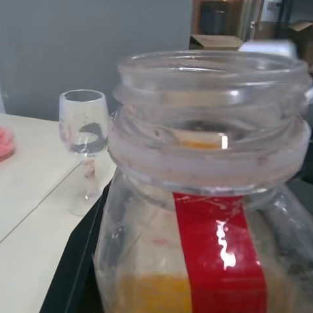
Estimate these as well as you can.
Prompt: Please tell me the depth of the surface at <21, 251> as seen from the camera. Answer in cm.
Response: 32.2 cm

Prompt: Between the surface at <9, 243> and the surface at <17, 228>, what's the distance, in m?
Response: 0.026 m

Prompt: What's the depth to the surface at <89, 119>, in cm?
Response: 33.3 cm

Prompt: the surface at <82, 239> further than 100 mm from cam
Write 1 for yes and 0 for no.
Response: 0

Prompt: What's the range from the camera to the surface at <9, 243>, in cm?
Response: 33.2 cm

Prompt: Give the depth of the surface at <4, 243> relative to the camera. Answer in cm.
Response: 33.2 cm

